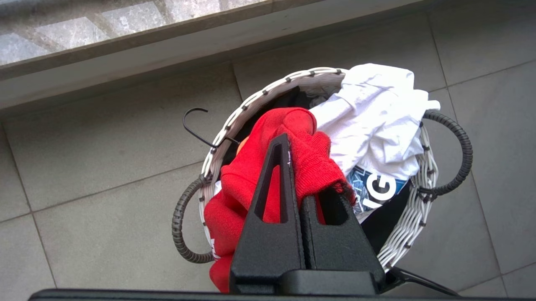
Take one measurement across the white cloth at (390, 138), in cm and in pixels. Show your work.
Real size ≈ 18.3 cm
Endpoints: (342, 82), (418, 169)
Size in the image = √((418 − 342)² + (169 − 82)²) = 116 px
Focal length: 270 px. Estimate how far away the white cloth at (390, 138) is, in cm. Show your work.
Distance = focal length × real size / size in the image = 270 × 18.3 / 116 = 42.6 cm
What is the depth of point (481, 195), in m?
0.800
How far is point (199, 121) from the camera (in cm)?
72.9
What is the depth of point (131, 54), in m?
0.506
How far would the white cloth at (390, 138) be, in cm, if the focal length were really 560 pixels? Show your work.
Distance = focal length × real size / size in the image = 560 × 18.3 / 116 = 88.3 cm
